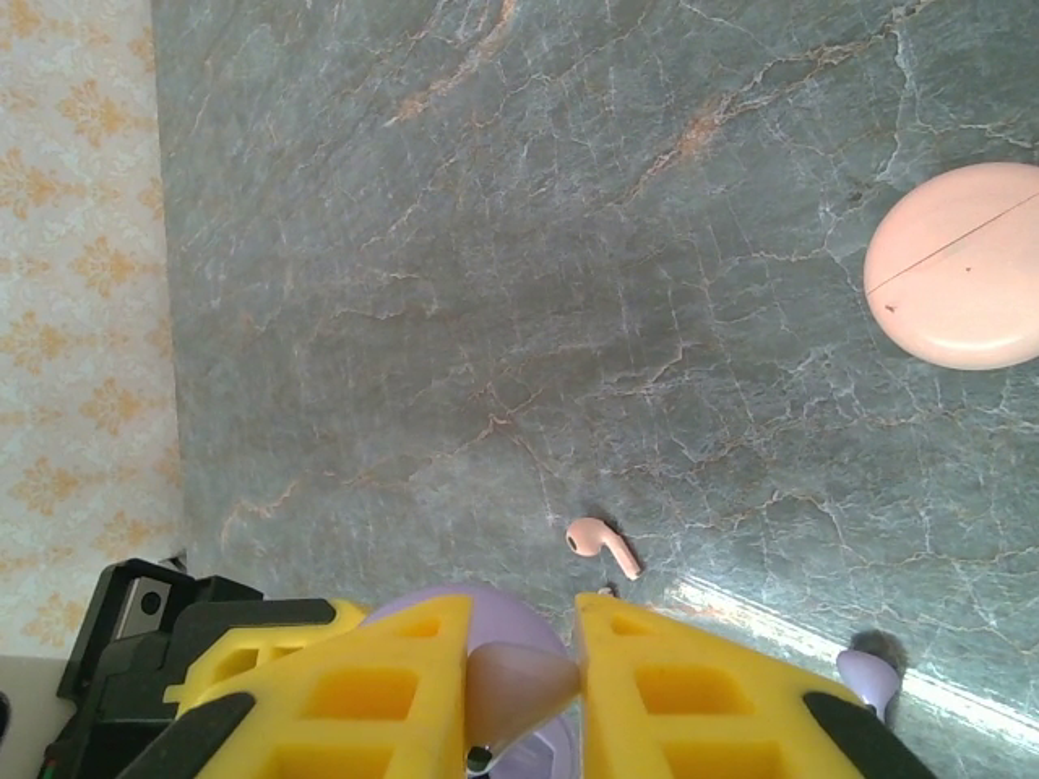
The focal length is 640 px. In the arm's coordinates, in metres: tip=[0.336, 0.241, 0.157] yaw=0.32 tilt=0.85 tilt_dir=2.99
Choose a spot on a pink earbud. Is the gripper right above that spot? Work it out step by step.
Pink earbud: pixel (588, 536)
Where the gripper would land: (528, 622)
Gap right in the image ≈ -0.093 m, ignoring height (the point only appears right of the landing spot because of the viewpoint)
Gap up in the image ≈ -0.042 m, ignoring height (the point only appears above the landing spot because of the viewpoint)
Image right, in the arm's axes = (cos(yaw), sin(yaw)) = (cos(0.32), sin(0.32)) = (0.949, 0.315)
Image up, in the arm's axes = (-sin(yaw), cos(yaw)) = (-0.315, 0.949)
Move = gap right × image right + gap up × image up = -0.093 × (0.949, 0.315) + (-0.042) × (-0.315, 0.949) = (-0.075, -0.069) m
New position = tip + move = (0.336, 0.241) + (-0.075, -0.069) = (0.261, 0.172) m
Length of the move = √((-0.075)² + (-0.069)²) = 0.102 m
Lined up (within 0.02 m)? 0.102 ≥ 0.02, so no
